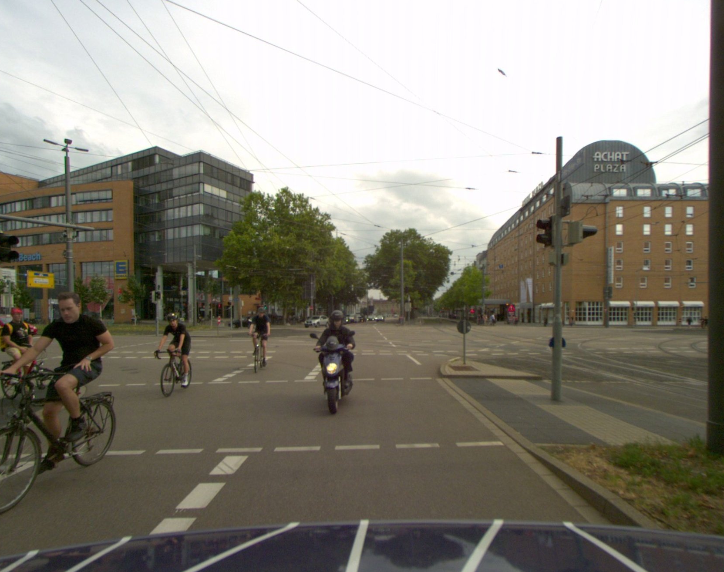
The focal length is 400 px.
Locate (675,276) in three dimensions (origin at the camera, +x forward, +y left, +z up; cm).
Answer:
(6225, -4910, 131)

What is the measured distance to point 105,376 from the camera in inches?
468

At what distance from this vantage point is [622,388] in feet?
29.3

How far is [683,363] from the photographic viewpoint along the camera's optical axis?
1336 centimetres

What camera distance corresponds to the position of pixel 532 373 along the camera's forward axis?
1109cm

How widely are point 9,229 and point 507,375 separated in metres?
93.5

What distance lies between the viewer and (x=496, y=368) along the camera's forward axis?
12223 millimetres

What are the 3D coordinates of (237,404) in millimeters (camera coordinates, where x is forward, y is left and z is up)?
(7680, 2468, -2349)

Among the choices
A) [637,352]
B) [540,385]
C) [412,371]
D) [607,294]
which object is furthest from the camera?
[607,294]

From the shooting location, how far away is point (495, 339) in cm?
2609

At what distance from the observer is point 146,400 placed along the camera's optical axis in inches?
332

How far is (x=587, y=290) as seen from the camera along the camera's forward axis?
204ft

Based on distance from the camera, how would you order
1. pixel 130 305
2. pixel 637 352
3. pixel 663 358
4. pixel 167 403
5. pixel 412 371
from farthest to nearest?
pixel 130 305, pixel 637 352, pixel 663 358, pixel 412 371, pixel 167 403

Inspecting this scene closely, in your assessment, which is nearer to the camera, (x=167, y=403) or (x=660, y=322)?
(x=167, y=403)

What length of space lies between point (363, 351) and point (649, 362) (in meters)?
11.0

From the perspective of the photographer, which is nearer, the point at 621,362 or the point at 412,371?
the point at 412,371

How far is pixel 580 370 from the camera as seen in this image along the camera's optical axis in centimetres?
1172

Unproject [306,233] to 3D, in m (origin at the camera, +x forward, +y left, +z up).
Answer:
(57.86, 7.94, 7.34)

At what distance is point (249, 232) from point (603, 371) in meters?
50.7

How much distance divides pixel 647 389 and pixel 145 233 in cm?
7460

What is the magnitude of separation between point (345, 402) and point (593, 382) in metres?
6.87

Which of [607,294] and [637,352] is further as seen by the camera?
[607,294]

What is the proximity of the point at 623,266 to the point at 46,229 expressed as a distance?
95.8 meters
